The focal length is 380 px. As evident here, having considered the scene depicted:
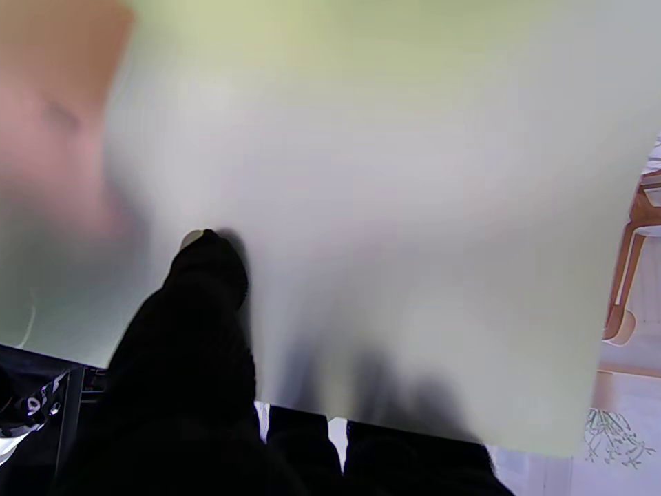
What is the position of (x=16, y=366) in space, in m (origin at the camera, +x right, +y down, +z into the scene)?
(-0.178, 0.067, 0.196)

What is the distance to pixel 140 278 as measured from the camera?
12.1cm

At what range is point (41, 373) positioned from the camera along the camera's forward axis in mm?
206

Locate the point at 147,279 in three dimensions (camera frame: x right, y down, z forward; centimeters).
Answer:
(-6.1, 1.0, 12.1)

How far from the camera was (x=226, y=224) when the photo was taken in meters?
0.12

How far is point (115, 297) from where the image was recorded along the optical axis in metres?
0.12

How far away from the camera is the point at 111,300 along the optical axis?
122mm

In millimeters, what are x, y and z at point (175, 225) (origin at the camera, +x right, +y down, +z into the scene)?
(-50, -7, 118)

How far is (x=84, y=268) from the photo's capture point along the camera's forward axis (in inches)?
4.81

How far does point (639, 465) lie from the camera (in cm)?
46.3

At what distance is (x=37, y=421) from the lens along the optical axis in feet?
0.71

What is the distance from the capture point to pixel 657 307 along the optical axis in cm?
48.5
